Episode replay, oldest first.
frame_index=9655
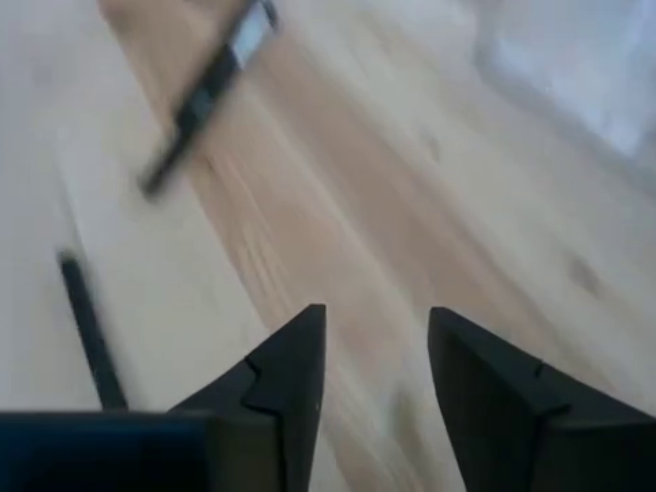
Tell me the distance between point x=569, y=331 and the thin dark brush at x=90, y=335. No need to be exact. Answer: about 15 cm
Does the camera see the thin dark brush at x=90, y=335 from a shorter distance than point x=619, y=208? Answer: yes
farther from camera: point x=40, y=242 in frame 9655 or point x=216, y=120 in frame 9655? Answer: point x=216, y=120 in frame 9655
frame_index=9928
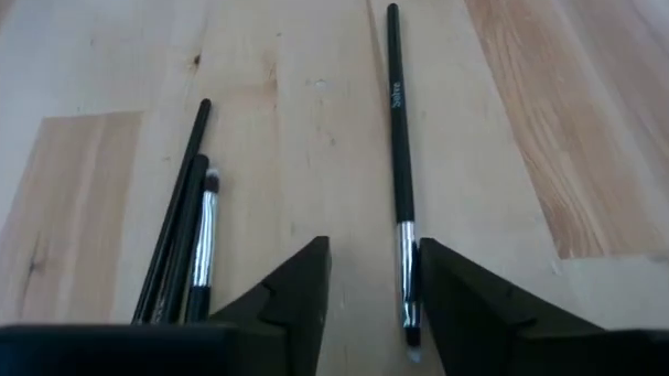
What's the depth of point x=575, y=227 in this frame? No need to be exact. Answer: about 10 cm
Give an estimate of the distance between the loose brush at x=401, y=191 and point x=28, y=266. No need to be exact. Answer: about 10 cm
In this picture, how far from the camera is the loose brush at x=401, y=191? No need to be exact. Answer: about 10 cm
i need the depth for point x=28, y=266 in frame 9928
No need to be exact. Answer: about 9 cm
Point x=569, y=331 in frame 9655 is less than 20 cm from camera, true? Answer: yes
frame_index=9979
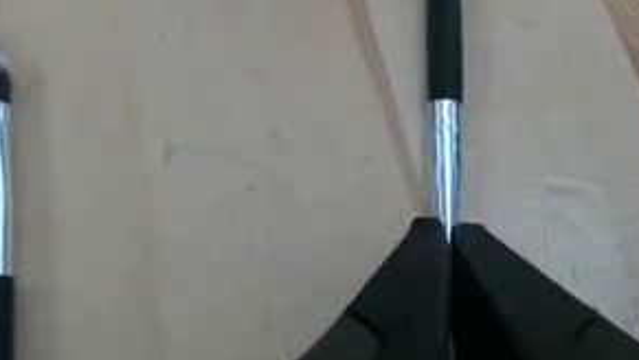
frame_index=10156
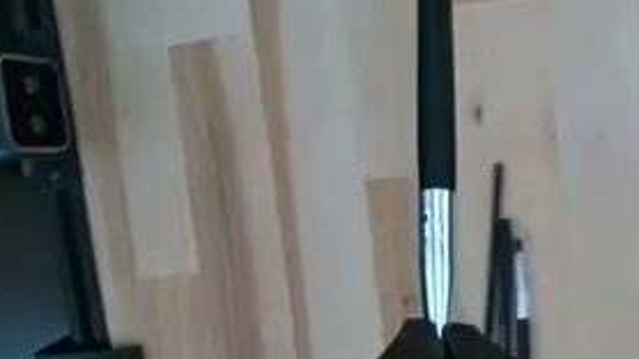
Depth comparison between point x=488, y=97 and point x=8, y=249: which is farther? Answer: point x=8, y=249
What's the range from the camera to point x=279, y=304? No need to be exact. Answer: about 37 cm
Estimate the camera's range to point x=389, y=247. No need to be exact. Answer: about 35 cm
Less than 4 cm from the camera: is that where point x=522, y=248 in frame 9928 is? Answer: no
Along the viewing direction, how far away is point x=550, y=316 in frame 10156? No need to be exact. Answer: about 34 cm
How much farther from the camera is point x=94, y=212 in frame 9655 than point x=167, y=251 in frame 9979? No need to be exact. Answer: 7 cm
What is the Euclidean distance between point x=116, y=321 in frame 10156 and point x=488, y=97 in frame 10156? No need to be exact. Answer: about 22 cm
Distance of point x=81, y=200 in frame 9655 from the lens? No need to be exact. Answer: about 17 cm
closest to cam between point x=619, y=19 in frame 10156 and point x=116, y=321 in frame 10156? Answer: point x=619, y=19 in frame 10156
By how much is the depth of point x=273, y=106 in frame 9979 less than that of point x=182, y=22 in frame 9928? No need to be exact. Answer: 2 cm
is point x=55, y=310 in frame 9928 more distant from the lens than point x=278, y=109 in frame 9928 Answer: no
